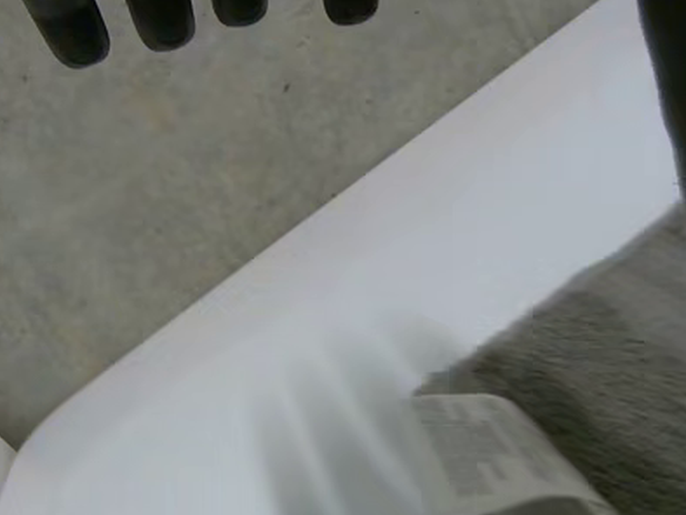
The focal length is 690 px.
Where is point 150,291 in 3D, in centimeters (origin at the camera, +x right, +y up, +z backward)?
(-15.9, -2.8, -57.3)

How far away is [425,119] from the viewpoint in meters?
0.597

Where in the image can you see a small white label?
(497, 458)

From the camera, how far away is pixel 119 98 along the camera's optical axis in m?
0.532

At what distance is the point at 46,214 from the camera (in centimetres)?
54.0

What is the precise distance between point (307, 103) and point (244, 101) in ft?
0.170

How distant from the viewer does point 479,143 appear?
1.613 ft

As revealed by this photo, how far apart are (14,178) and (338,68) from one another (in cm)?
26.9

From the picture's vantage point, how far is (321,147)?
1.904 feet

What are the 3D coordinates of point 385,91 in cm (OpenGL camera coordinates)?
(3.7, 14.3, -58.3)

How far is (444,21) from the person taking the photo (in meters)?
0.582

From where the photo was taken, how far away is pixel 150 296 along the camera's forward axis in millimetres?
574

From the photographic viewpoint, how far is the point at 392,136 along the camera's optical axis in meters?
0.592

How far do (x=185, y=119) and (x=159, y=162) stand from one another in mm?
41
